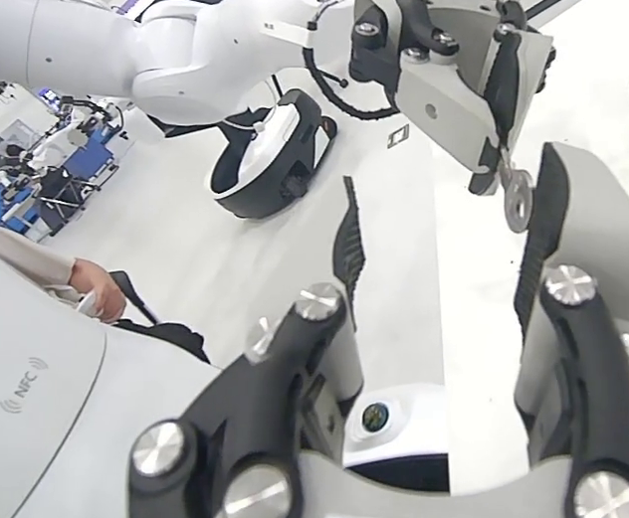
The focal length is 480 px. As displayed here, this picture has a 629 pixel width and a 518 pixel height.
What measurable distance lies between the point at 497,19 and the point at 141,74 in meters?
0.35

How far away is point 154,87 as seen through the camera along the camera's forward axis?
0.42 metres

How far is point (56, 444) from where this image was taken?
369 mm

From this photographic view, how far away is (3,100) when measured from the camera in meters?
5.07

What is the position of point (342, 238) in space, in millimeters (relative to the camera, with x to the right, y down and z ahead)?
(7, -5, 105)

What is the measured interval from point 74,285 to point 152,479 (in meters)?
1.55

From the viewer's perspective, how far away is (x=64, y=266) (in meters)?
1.50

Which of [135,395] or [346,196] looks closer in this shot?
[346,196]

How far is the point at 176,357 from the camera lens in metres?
0.48

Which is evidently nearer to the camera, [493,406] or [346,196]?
[346,196]

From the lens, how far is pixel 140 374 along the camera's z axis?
436 mm

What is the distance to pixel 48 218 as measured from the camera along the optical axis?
5245 mm

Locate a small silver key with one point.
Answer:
(513, 198)

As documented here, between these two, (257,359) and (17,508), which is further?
(17,508)

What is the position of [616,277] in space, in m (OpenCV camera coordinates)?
(0.057, 0.004, 0.082)

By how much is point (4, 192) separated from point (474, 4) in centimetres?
568.4

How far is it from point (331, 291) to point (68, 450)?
0.35m

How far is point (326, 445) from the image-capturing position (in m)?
0.09
